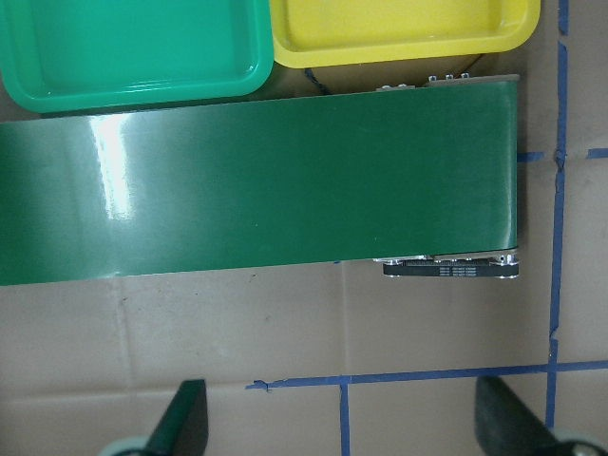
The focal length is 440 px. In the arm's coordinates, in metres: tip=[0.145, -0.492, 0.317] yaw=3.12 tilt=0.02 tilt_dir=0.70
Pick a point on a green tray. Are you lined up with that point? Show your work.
Green tray: pixel (74, 54)
Going straight down, the gripper lands at: (324, 261)
Offset right in the picture ≈ -0.250 m
Offset up in the picture ≈ 0.206 m
Picture right, in the arm's axes = (cos(yaw), sin(yaw)) = (cos(3.12), sin(3.12)) = (-1.000, 0.022)
Picture up, in the arm's axes = (-sin(yaw), cos(yaw)) = (-0.022, -1.000)
Move = offset right × picture right + offset up × picture up = -0.250 × (-1.000, 0.022) + 0.206 × (-0.022, -1.000) = (0.245, -0.211) m
Target = tip + move = (0.145, -0.492) + (0.245, -0.211) = (0.390, -0.703) m
Distance to move = √(0.245² + (-0.211)²) = 0.323 m
Lined up (within 0.02 m)? 0.323 ≥ 0.02, so no
